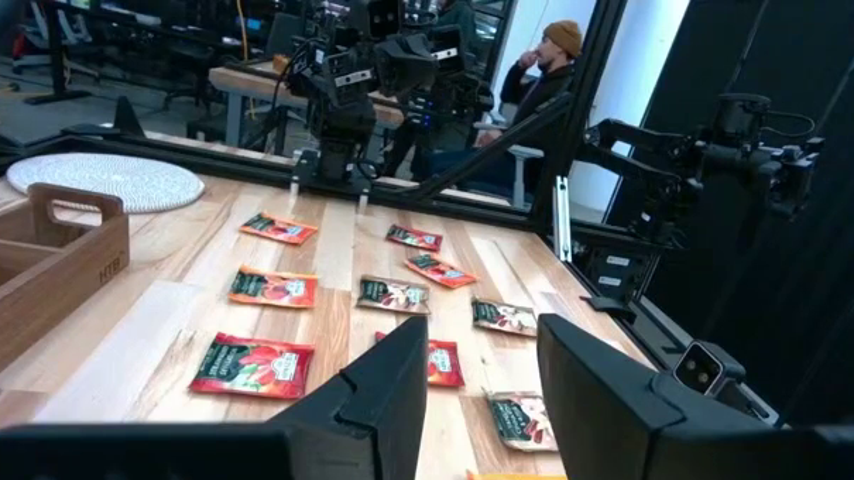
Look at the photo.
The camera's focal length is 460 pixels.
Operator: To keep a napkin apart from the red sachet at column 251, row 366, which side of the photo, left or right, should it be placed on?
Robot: right
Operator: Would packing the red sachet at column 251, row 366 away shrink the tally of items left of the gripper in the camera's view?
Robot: yes
